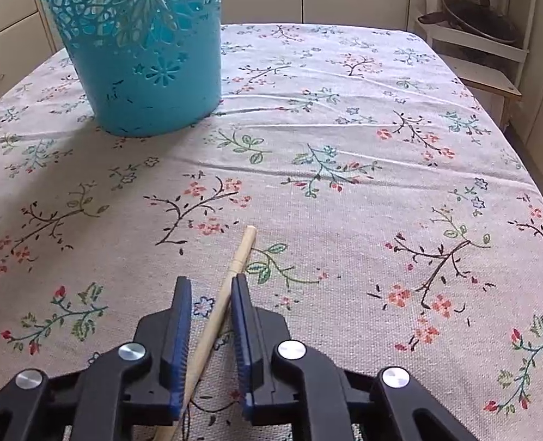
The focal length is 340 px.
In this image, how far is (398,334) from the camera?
0.118 metres

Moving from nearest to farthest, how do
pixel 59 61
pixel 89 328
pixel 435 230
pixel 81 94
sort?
1. pixel 89 328
2. pixel 435 230
3. pixel 81 94
4. pixel 59 61

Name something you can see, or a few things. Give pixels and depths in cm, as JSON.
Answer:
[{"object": "basket", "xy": [144, 22], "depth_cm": 15.2}, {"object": "table", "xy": [401, 169], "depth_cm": 18.4}, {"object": "chopstick", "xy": [210, 332], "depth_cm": 11.8}]

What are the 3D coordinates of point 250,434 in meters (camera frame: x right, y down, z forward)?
(-0.004, 0.070, 0.094)

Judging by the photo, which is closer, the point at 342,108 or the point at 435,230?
the point at 435,230

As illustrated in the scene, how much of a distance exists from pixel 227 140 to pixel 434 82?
0.204 metres

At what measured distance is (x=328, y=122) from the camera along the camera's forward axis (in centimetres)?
21.7

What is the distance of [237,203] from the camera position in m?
0.168

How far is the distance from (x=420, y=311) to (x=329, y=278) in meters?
0.042

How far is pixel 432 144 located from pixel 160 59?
18.0 cm

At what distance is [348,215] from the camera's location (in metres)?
0.161

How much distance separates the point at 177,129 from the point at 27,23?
55.87 inches

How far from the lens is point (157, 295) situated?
0.130m

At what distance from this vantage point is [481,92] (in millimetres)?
709

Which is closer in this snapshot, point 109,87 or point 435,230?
point 435,230

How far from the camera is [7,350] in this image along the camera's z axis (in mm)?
103

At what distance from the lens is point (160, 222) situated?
0.159 metres

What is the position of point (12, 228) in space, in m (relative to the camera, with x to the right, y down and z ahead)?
(-0.148, 0.006, 0.152)
